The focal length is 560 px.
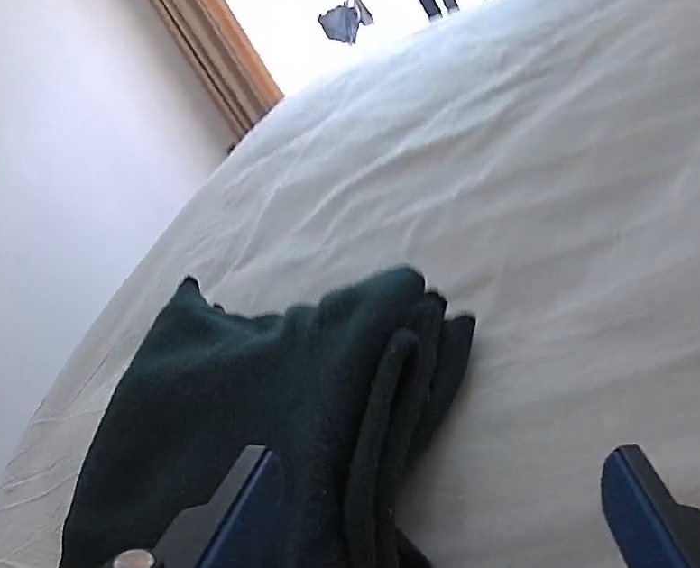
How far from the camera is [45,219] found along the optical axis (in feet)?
5.02

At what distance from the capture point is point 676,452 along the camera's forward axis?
0.17 m

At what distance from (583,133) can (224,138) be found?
234.8 cm

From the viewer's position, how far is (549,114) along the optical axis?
48.2cm

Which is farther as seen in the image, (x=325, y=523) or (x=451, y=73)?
(x=451, y=73)

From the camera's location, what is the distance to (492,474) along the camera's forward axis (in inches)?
8.49

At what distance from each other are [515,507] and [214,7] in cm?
256.0

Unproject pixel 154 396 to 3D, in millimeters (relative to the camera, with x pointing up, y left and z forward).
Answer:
(-67, 122, 323)

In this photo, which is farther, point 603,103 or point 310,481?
point 603,103

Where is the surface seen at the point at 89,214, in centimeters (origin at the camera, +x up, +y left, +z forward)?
(23.5, 87.9, 170.4)

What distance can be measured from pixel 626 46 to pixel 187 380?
57.2 centimetres

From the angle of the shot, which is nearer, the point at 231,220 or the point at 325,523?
the point at 325,523

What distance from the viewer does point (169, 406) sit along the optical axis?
0.31 metres

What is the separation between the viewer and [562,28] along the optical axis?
0.73 meters

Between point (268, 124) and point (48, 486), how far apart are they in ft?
3.12

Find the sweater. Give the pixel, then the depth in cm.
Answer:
(277,421), 26.5 cm

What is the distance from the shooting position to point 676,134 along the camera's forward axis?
344 mm

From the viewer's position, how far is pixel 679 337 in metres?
0.21
